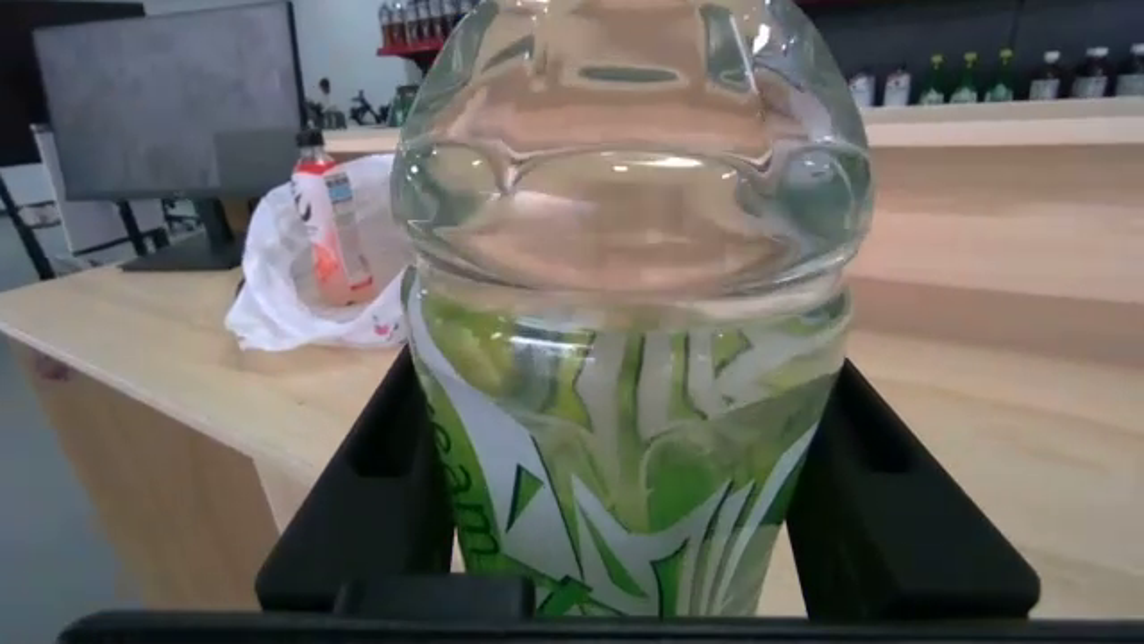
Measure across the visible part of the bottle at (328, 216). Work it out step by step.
True span: about 20.9 cm
Edges: (307, 131), (351, 303)
Span in pixels = sqrt((351 - 307)^2 + (303 - 131)^2) = 178 px
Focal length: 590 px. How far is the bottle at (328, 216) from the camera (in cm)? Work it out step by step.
Depth = focal length * true span / span in pixels = 590 * 20.9 / 178 = 69.3 cm
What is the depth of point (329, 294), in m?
0.722
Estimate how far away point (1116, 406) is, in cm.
39.1
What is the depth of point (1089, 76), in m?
1.526
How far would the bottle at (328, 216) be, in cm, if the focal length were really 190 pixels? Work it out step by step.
Depth = focal length * true span / span in pixels = 190 * 20.9 / 178 = 22.3 cm
